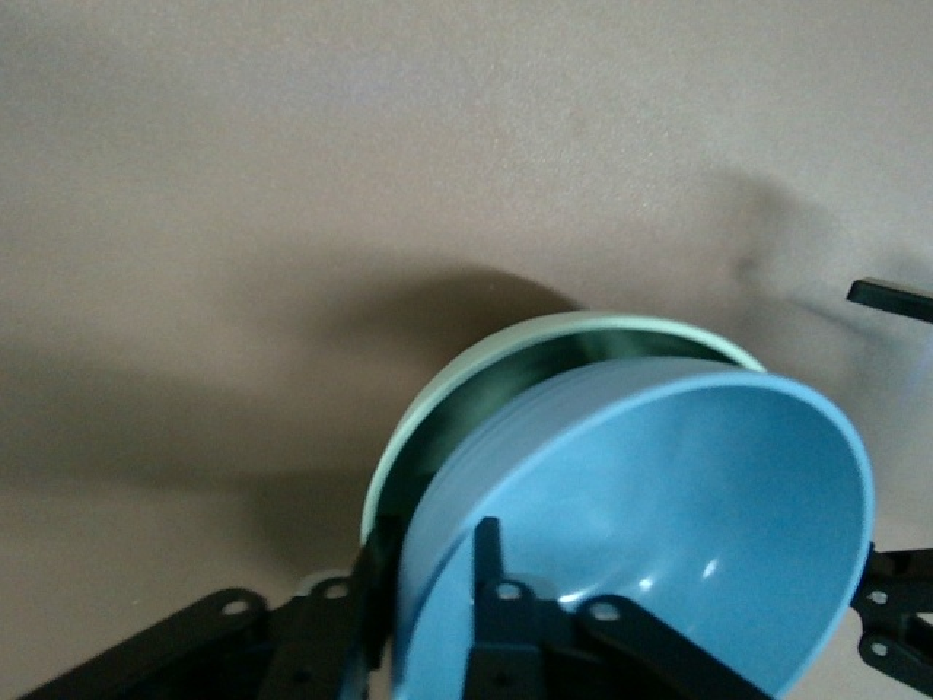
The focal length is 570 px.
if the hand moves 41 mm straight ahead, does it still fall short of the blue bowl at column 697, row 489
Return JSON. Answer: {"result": false}
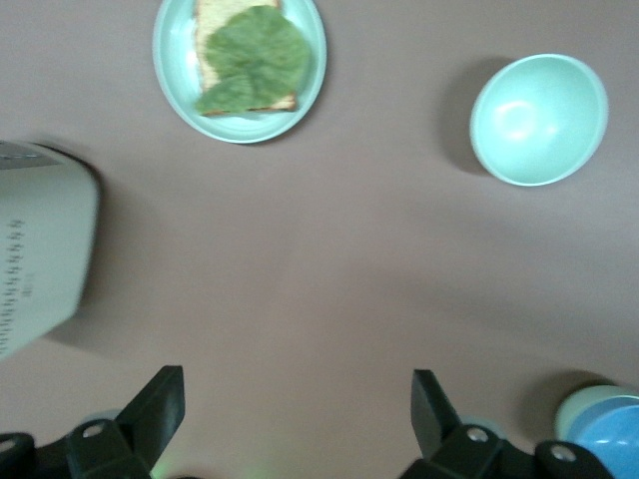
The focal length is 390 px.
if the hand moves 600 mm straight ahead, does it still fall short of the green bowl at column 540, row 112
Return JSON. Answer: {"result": false}
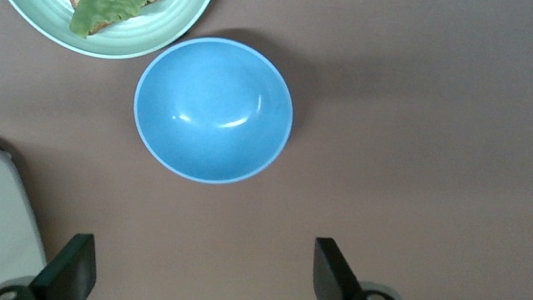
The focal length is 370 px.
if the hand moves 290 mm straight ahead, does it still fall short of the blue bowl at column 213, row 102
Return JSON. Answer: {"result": false}
